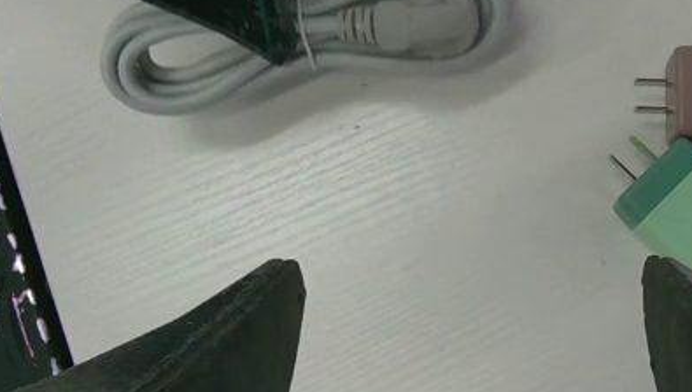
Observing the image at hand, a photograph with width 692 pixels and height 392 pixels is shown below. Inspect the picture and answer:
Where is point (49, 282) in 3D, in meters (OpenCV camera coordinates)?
(-0.135, 0.040, 0.380)

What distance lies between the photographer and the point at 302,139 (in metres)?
0.364

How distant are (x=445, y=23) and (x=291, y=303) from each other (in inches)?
8.56

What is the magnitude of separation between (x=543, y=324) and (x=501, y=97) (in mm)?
106

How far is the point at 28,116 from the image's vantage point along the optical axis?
401 mm

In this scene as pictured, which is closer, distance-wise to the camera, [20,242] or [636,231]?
[636,231]

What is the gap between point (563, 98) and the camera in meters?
0.338

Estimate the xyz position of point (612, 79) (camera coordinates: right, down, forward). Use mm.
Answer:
(123, -54, 335)

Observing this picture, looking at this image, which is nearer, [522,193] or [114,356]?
[114,356]

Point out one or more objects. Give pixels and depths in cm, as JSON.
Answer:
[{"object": "white table", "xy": [473, 291], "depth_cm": 33.1}]

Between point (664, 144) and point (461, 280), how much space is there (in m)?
0.110

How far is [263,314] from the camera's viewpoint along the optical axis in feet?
0.413

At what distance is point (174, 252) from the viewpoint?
36.8 centimetres

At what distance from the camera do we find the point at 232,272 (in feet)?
1.181

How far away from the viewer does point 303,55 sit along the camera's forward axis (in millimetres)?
355

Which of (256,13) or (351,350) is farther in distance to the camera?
(351,350)

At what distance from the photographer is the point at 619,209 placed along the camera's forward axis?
306 millimetres

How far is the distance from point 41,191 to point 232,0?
0.149 metres
